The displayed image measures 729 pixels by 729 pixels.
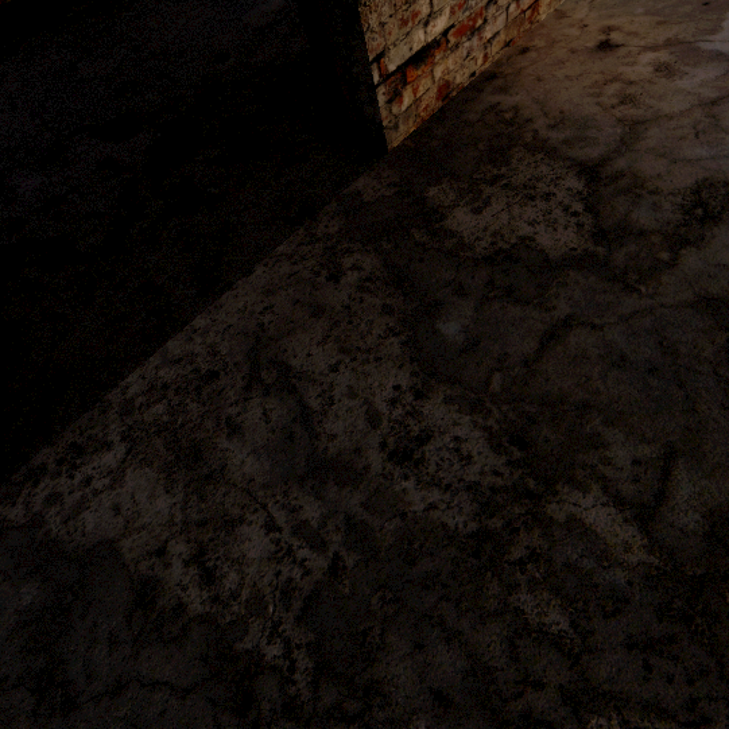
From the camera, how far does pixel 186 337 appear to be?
1.84 metres

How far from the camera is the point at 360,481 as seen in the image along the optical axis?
51.8 inches

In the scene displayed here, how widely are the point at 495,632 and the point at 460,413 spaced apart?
0.59 metres

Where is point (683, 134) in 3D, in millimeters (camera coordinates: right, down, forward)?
(1304, -943, 1763)

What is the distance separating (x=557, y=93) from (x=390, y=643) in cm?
244

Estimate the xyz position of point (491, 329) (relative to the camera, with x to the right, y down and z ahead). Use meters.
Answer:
(0.44, -0.12, 1.49)

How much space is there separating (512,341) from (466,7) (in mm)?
1770

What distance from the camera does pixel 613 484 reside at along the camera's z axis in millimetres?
1143

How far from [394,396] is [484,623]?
2.24 ft

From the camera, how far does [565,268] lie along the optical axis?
1.55 metres

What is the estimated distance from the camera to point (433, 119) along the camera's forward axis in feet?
7.41

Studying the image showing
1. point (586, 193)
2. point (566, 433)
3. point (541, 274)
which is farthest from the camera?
point (586, 193)

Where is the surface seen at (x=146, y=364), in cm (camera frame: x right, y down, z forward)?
(-92, 0, 181)

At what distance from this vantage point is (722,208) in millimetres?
1524

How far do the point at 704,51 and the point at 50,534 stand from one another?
3398 mm

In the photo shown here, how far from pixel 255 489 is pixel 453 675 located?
749 mm

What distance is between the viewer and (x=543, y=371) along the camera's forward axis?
4.46 feet

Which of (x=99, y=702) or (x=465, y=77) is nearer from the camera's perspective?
(x=99, y=702)

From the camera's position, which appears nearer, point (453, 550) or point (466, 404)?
point (453, 550)

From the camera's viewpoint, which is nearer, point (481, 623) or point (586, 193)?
point (481, 623)

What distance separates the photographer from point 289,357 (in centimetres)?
164

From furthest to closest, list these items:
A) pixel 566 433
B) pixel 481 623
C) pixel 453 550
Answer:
1. pixel 566 433
2. pixel 453 550
3. pixel 481 623

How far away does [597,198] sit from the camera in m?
1.69
